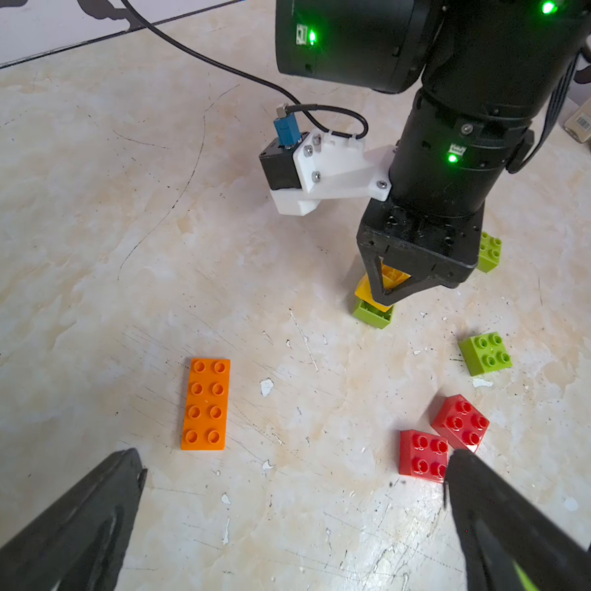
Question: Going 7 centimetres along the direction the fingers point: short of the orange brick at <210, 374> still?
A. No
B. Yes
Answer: B

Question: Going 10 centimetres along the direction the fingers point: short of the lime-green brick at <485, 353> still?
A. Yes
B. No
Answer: A

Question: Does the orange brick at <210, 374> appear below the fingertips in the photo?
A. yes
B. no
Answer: B

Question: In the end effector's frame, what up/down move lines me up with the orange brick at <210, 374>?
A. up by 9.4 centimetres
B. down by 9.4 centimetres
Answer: B

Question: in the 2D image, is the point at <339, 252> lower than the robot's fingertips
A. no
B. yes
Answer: A

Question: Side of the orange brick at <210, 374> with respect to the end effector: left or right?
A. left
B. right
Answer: A

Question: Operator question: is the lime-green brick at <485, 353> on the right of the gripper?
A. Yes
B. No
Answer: A

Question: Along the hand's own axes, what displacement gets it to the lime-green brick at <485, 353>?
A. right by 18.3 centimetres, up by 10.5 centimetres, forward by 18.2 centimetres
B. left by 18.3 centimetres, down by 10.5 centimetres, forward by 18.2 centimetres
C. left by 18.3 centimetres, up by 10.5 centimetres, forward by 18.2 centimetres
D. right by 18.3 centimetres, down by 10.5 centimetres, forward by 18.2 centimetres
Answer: D

